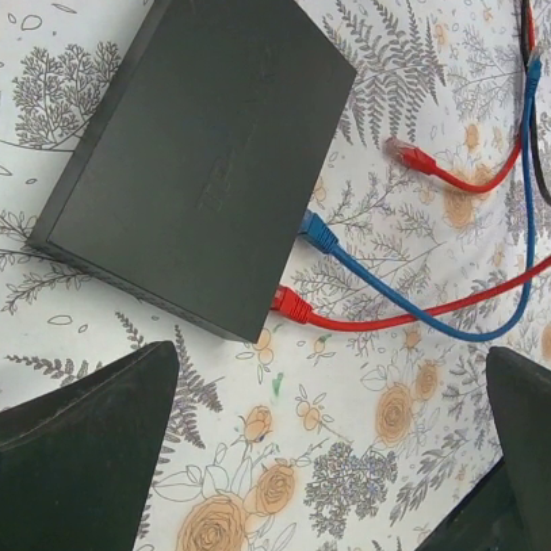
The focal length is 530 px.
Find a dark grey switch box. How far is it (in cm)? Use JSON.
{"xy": [178, 201], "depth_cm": 21.3}
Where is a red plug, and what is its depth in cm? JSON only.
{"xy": [409, 156], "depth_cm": 35.2}
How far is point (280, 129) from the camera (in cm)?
25.1
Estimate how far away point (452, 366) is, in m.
0.412
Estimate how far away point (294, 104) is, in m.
0.256
